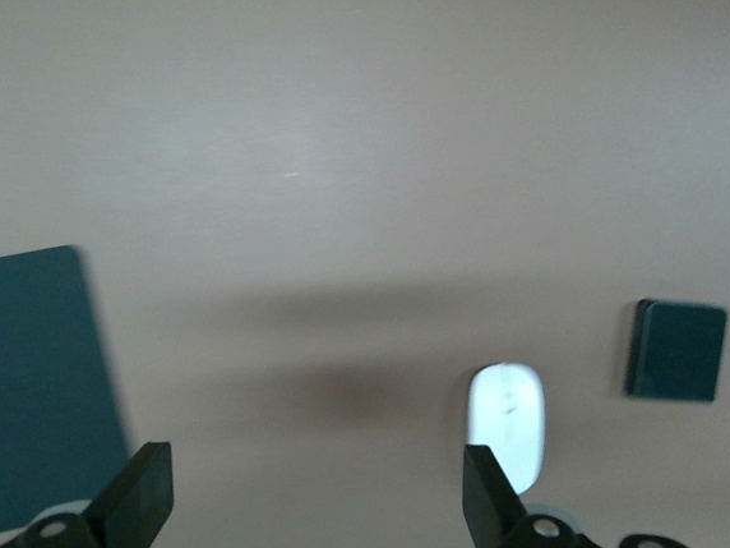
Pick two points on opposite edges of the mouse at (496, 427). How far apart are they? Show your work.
True size ≈ 6.3 cm
Opposite edges: (468, 426), (544, 429)
Size in the image = sqrt((544 - 468)^2 + (429 - 426)^2) = 76 px
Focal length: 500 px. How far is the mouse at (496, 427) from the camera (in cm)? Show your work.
Distance from the camera = focal length * true size / size in the image = 500 * 6.3 / 76 = 41.4 cm
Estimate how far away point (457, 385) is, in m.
0.41
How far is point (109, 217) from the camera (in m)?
0.37
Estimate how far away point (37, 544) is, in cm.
10.0
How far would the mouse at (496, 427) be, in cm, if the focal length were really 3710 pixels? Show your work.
Distance from the camera = focal length * true size / size in the image = 3710 * 6.3 / 76 = 307.5 cm
